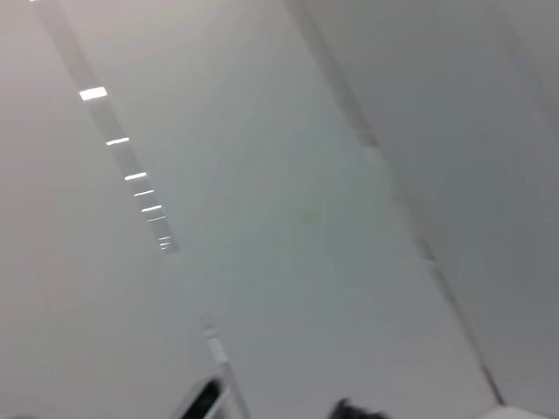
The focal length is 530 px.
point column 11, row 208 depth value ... 31.8 inches
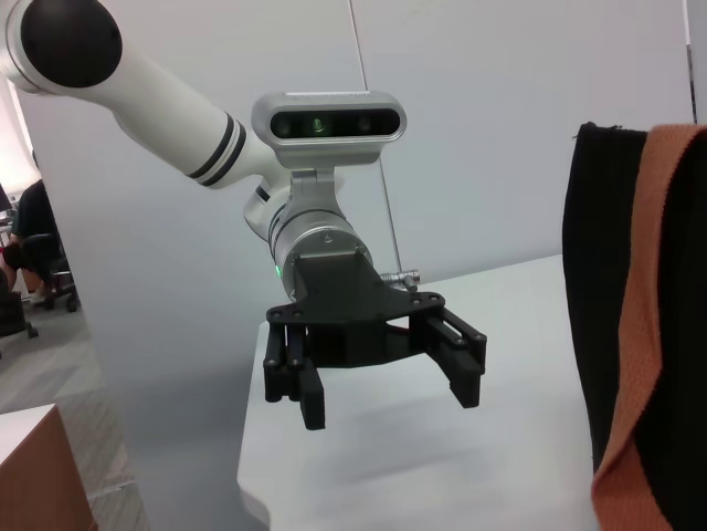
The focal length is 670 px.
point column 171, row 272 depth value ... 32.9 inches
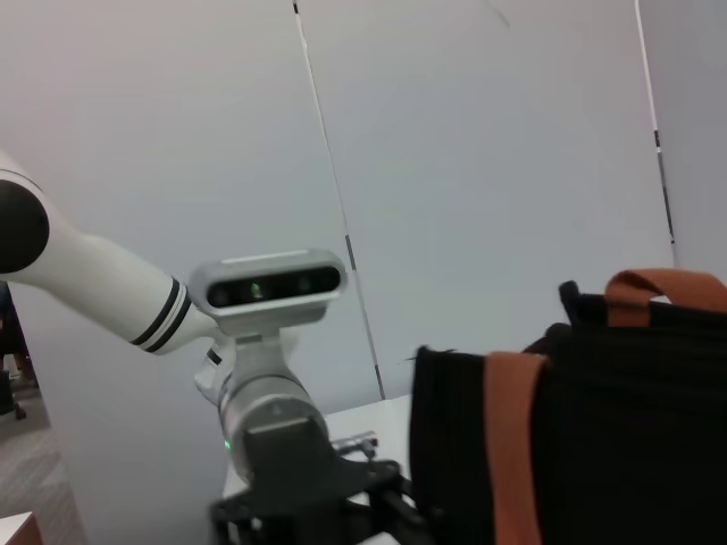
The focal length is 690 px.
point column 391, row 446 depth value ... 27.6 inches
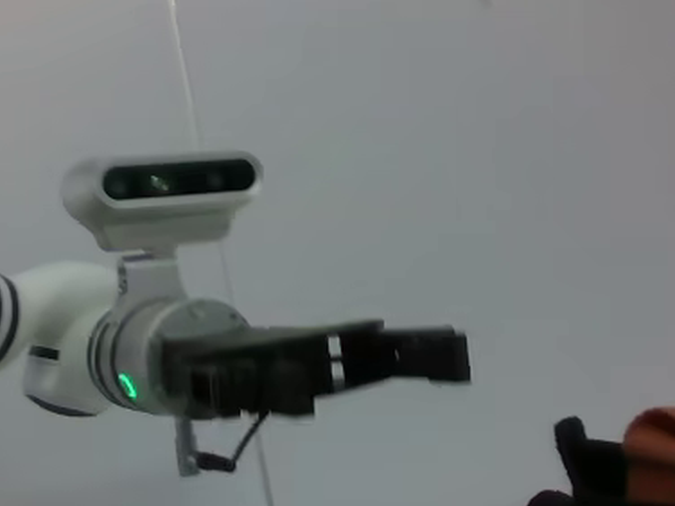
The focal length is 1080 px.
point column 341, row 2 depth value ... 33.1 inches
